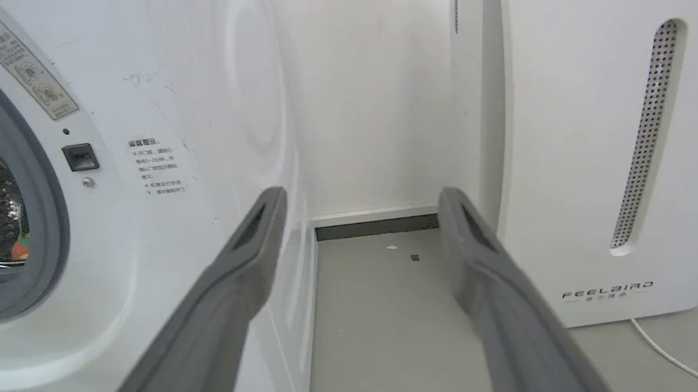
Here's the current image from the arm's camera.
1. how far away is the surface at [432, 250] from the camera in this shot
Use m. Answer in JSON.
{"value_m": 0.905}
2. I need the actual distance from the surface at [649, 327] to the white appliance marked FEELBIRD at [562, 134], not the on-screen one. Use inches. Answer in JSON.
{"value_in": 17.4}
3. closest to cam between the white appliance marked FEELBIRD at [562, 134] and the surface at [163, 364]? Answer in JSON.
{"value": "surface at [163, 364]"}
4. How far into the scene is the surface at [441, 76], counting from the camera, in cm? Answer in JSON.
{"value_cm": 77.1}
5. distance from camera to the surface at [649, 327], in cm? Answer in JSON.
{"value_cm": 64.4}
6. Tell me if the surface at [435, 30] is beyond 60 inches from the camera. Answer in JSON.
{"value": false}
